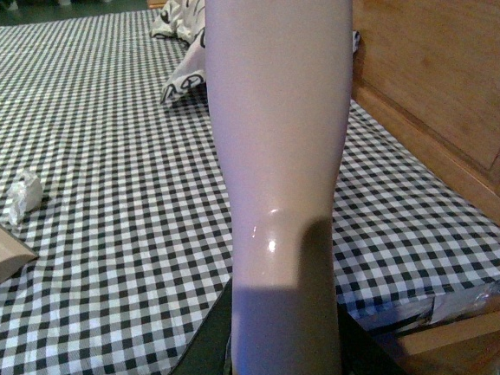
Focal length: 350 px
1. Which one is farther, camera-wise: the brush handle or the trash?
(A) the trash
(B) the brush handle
(A)
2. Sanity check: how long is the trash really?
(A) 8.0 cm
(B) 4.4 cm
(A)
